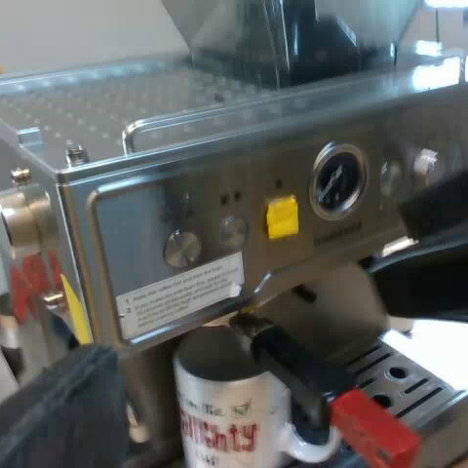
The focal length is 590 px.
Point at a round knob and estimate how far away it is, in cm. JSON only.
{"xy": [183, 248], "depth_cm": 29.1}
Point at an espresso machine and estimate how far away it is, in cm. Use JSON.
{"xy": [217, 180], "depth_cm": 29.1}
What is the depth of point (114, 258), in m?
0.270
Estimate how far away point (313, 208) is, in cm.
33.9
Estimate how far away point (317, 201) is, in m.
0.339
